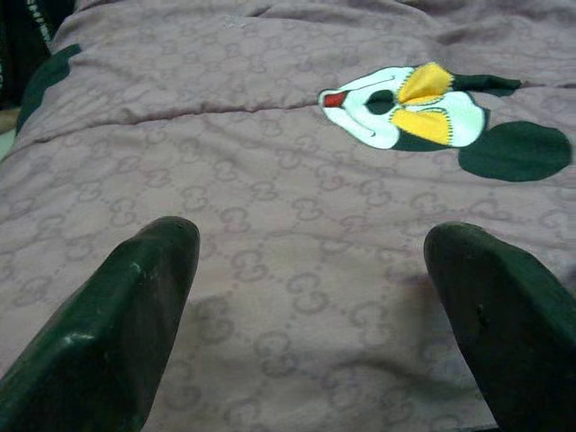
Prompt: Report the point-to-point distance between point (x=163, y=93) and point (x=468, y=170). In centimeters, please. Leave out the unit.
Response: 19.0

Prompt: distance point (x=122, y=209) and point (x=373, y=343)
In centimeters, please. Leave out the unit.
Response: 12.4

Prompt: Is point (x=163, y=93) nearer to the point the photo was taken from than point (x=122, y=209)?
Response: no

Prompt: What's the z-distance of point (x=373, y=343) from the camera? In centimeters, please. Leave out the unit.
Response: 11.4

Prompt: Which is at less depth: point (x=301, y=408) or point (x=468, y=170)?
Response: point (x=301, y=408)

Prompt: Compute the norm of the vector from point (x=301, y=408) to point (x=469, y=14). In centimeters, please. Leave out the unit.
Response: 37.9

